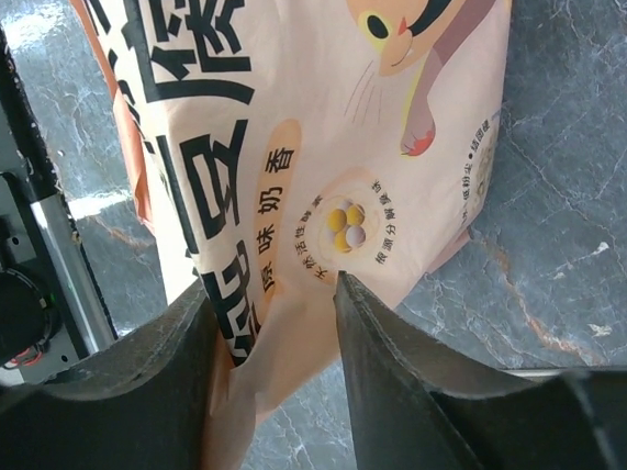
**Which is nearest the camera out of the point at column 578, row 46 and the point at column 192, row 90?**
The point at column 192, row 90.

**Which one is more distant from the lens: the point at column 502, row 24 or the point at column 529, row 13?**
The point at column 529, row 13.

**Let me know the depth of the point at column 256, row 3. Give it in centimeters.**
Roughly 10.2 centimeters.

**what is distance between the point at column 192, row 90 and the point at column 256, row 3
Give it in centimeters.**
Roughly 2.6 centimeters.

**Is the separation between the point at column 321, row 291 and the camera under 30 centimeters?**
Yes.

